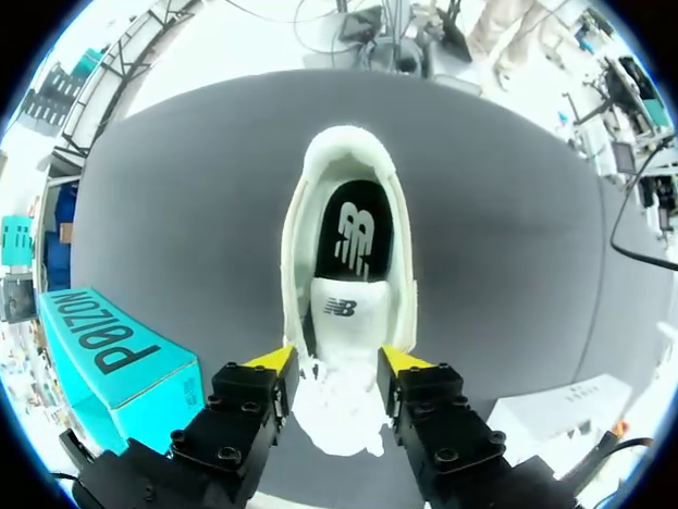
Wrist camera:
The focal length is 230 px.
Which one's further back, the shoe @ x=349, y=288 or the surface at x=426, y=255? The surface at x=426, y=255 lies farther out.
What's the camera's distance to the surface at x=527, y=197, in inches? Around 8.0in.
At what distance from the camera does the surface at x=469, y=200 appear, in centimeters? Around 21.2cm.
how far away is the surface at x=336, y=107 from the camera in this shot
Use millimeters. Maybe 228mm.
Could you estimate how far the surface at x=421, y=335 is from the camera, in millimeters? 214mm.
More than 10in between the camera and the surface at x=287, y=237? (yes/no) no
